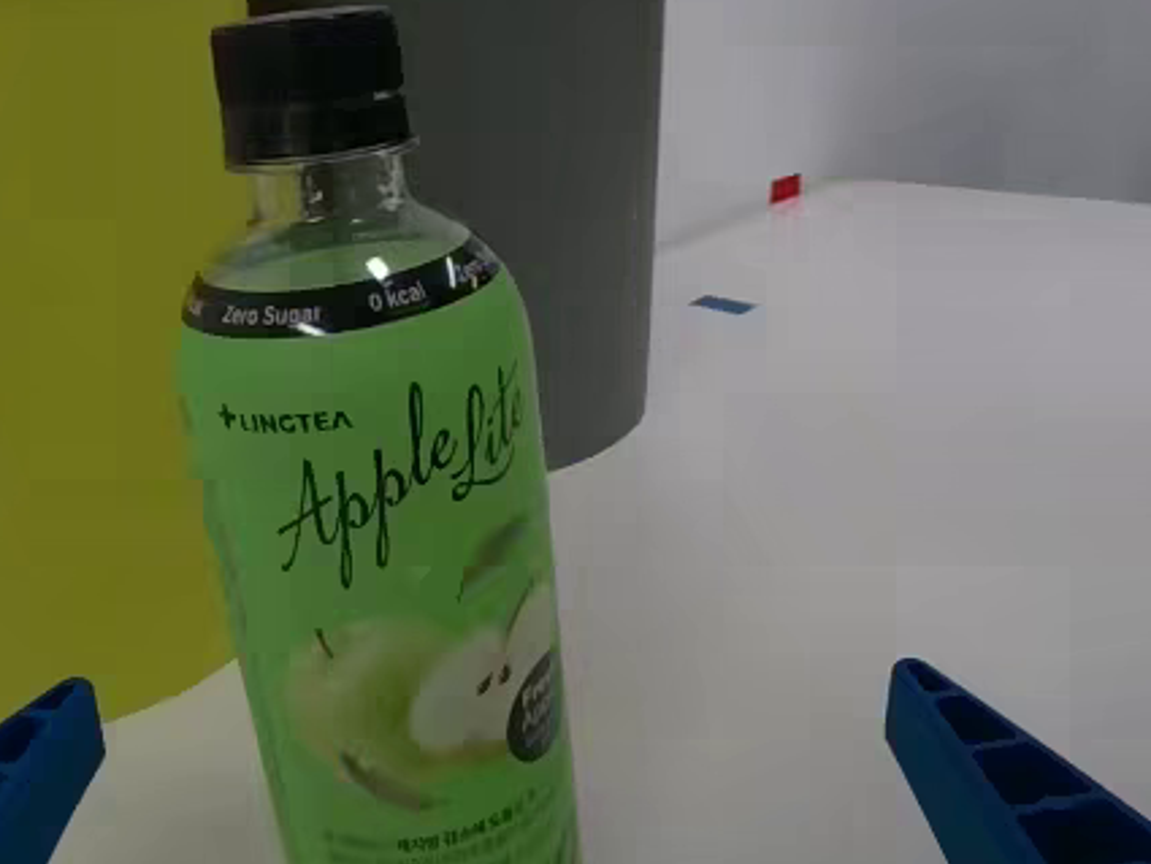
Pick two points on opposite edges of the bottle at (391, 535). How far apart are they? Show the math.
True span ≈ 5.9 cm
Edge pixels: (217, 557), (548, 516)
Span in pixels = √((548 − 217)² + (557 − 516)²) = 334 px
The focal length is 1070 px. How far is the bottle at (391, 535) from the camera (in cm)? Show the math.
Distance = focal length × true span / span in pixels = 1070 × 5.9 / 334 = 18.9 cm
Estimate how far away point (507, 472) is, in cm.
18.1
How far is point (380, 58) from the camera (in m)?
0.166
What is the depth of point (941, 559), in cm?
37.4
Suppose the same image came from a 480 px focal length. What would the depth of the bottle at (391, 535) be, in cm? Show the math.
Distance = focal length × true span / span in pixels = 480 × 5.9 / 334 = 8.5 cm
